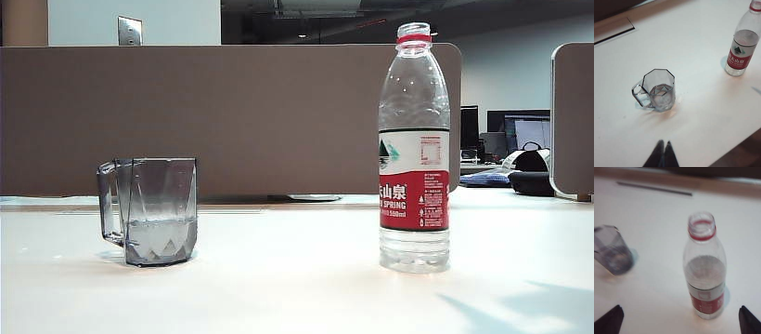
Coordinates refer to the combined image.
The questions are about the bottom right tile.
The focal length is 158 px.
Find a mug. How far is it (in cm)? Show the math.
Position in the image: (609, 251)
Opposite edges: (594, 227), (621, 274)
Size in pixels = sqrt((621 - 594)^2 + (274 - 227)^2) = 54 px
Physical size: about 12.9 cm
Distance = focal length * physical size / size in pixels = 158 * 12.9 / 54 = 37.7 cm
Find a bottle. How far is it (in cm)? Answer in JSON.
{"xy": [704, 271], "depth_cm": 20.4}
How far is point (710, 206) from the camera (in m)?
0.568
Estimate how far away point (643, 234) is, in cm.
50.4
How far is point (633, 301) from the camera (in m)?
0.363
